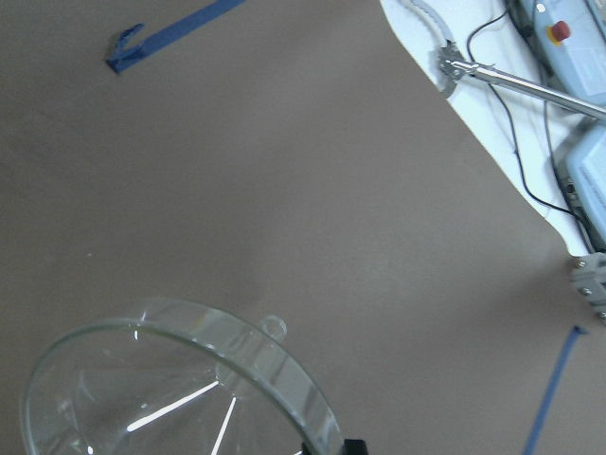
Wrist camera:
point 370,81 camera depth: 35.3 cm.
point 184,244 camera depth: 24.8 cm.
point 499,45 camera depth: 63.7 cm.
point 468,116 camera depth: 56.9 cm.
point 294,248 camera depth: 28.1 cm.
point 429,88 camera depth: 38.5 cm.
